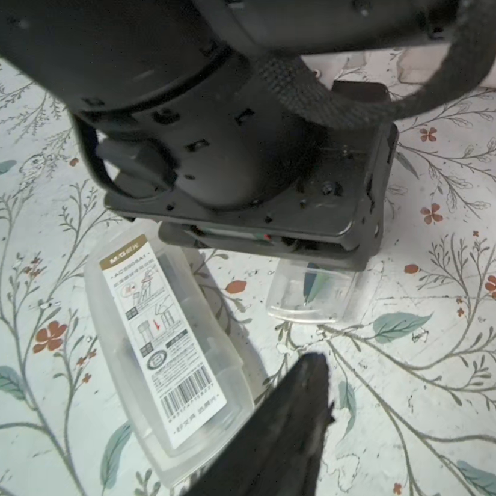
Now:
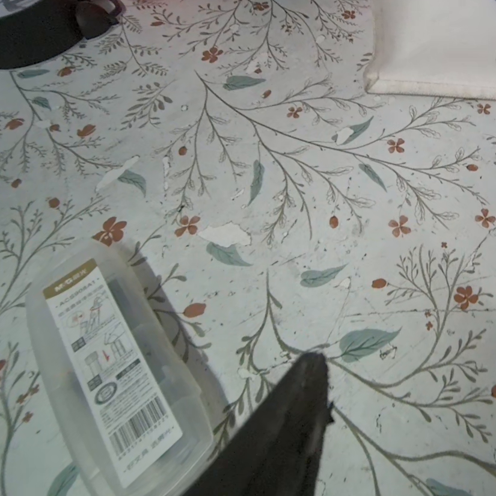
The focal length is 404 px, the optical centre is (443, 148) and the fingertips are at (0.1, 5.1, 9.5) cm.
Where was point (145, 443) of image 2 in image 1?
[193, 408]
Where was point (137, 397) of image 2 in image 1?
[185, 365]
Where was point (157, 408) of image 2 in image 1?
[203, 376]
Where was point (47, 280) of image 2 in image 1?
[103, 253]
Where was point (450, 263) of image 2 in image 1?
[481, 252]
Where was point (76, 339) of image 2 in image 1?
[129, 309]
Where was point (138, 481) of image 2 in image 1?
[187, 442]
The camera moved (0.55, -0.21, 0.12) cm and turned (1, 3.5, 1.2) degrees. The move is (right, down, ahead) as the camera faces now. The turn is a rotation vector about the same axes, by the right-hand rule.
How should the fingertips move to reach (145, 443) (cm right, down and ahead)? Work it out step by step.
Same point in image 1: (193, 408)
Lens distortion: small
With the camera's turn undone = (193, 408) rotated by (-1, -3.5, -1.2) degrees = (160, 435)
Parallax in x = 160 - 145 = 15 px
Pixels from centre = 160 - 443 = -283 px
Depth = (focal length * move right - pixels from centre * move ahead) / parallax = (404 * 0.55 - (-283) * 0.12) / 15 = (222.2 - (-33.96)) / 15 = 256.16 / 15 = 17.1 cm
Right of the camera ≈ -12.7 cm
Down from the camera ≈ 11.7 cm
From the fingertips = (right, down, depth) - fingertips = (-12.7, 11.7, 17.1) - (0.1, 5.1, 9.5) = (-12.8, 6.6, 7.6) cm
Is that point where the fingertips would close? no
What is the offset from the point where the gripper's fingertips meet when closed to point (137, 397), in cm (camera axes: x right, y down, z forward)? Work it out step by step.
Same point in image 1: (185, 365)
Lens distortion: small
With the camera's turn undone = (185, 365) rotated by (-1, -3.5, -1.2) degrees = (151, 390)
Parallax in x = 151 - 137 = 14 px
Pixels from centre = 151 - 443 = -292 px
Depth = (focal length * move right - pixels from centre * move ahead) / parallax = (404 * 0.55 - (-292) * 0.12) / 14 = (222.2 - (-35.04)) / 14 = 257.24 / 14 = 18.4 cm
Right of the camera ≈ -14.0 cm
Down from the camera ≈ 10.6 cm
From the fingertips = (right, down, depth) - fingertips = (-14.0, 10.6, 18.4) - (0.1, 5.1, 9.5) = (-14.1, 5.5, 8.9) cm
Is that point where the fingertips would close? no
